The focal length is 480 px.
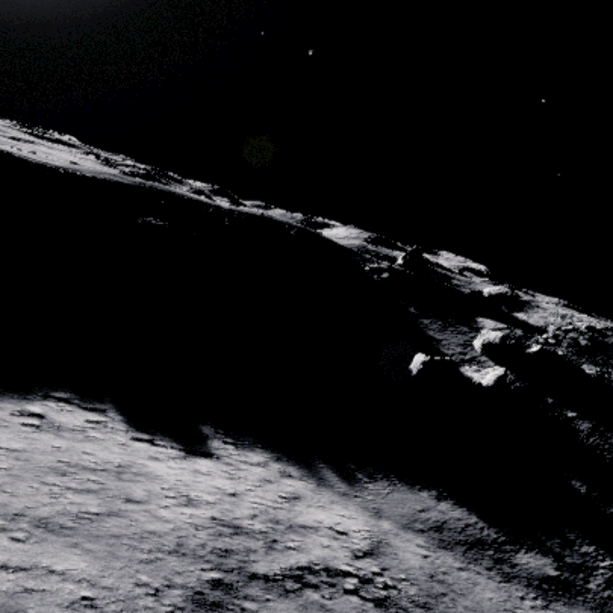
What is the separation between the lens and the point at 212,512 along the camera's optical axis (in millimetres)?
16112

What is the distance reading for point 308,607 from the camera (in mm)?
13754

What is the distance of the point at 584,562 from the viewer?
21.8 metres

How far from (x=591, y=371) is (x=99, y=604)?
35660 mm

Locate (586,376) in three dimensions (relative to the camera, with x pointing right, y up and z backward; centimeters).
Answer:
(2035, -482, -3557)

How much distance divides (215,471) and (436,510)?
984 centimetres

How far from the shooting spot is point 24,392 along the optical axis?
62.9ft

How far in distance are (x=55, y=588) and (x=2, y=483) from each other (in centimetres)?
405

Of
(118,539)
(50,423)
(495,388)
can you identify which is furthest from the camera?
(495,388)

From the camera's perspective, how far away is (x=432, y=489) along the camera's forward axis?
76.7 ft

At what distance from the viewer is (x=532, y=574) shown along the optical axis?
65.9ft

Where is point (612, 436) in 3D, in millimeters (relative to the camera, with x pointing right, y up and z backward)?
(18658, -7697, -30344)

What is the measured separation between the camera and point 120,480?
52.7 ft

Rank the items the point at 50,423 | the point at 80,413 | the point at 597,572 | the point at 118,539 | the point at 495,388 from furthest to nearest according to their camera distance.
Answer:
1. the point at 495,388
2. the point at 597,572
3. the point at 80,413
4. the point at 50,423
5. the point at 118,539

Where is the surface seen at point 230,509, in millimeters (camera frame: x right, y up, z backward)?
(-2382, -6323, -16620)

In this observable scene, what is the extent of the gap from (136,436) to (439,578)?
1167cm

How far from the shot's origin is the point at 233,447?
20927 mm

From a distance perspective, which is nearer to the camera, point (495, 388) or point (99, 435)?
point (99, 435)

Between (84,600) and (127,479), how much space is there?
498 cm

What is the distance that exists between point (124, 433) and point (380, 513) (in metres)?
10.3

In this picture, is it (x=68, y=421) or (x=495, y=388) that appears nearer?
(x=68, y=421)

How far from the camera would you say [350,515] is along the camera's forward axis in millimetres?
19235

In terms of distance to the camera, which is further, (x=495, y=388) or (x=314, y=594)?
(x=495, y=388)
